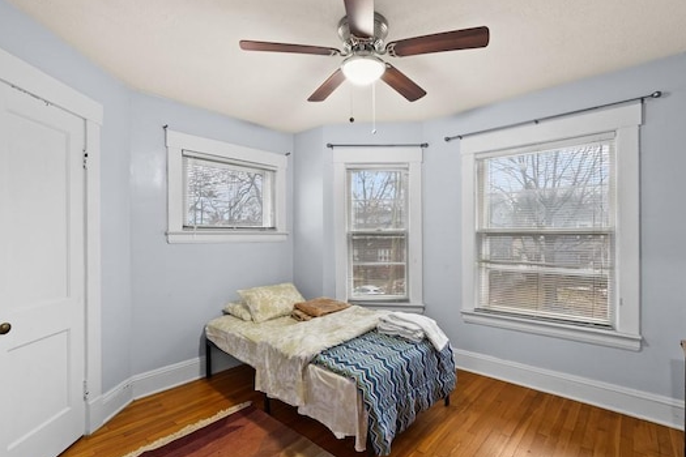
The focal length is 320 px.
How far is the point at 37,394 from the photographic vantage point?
190 centimetres

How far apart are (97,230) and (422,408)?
2.55 metres

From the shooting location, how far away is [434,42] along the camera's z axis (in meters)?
1.60

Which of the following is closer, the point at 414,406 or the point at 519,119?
the point at 414,406

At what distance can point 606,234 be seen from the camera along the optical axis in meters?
2.43

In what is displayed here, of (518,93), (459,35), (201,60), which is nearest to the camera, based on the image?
(459,35)

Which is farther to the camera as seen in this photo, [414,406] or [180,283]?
[180,283]

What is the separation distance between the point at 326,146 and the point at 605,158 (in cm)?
254

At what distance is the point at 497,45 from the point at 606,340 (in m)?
2.32

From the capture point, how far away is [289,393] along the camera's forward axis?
215 centimetres

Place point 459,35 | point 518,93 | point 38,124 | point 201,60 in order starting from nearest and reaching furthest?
point 459,35
point 38,124
point 201,60
point 518,93

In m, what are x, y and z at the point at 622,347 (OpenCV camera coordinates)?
(2.11, 0.90, 2.32)

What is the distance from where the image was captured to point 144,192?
2804 millimetres

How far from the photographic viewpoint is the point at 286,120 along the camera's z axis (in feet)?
11.3

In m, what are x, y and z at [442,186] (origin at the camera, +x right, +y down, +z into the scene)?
(1.04, -0.44, 3.29)

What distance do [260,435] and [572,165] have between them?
3.15 metres

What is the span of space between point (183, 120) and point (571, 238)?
3579 mm

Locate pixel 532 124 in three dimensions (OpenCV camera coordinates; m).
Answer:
(1.66, -0.91, 2.74)

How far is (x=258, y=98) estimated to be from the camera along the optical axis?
2.89 m

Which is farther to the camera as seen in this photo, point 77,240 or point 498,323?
point 498,323

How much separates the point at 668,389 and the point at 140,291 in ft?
13.4

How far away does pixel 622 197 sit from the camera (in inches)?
92.0

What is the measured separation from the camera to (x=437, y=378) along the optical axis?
88.0 inches
